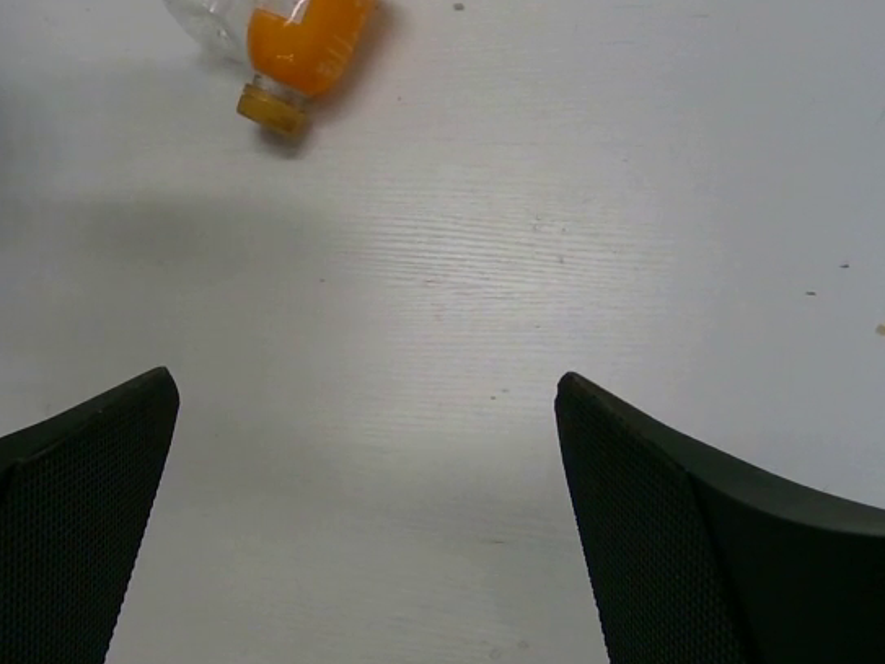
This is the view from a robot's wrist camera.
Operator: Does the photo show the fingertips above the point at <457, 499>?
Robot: yes
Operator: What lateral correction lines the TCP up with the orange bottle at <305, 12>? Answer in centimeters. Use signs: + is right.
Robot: -4
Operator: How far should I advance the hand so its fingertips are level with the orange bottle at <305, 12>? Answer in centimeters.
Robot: 28
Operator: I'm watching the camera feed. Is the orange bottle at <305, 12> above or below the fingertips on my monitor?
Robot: above
